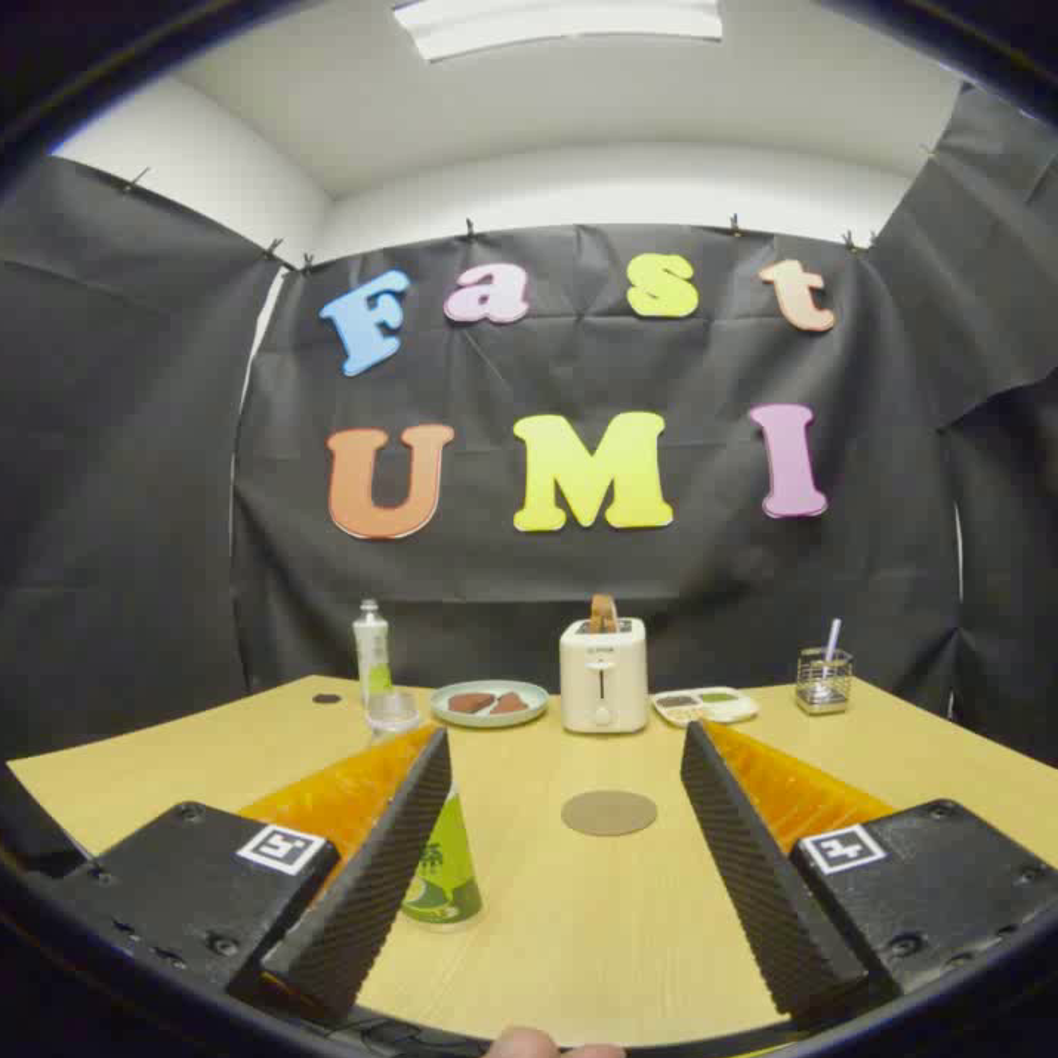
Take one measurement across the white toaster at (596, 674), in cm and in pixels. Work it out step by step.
Physical size ~ 12.1 cm
Edges: (560, 674), (647, 674)
Apparent size = 647 - 560 = 87 px
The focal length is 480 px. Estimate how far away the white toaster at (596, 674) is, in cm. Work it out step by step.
Depth = focal length * physical size / apparent size = 480 * 12.1 / 87 = 66.8 cm
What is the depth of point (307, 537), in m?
1.00
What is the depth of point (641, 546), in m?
0.98
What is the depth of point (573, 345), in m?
1.05
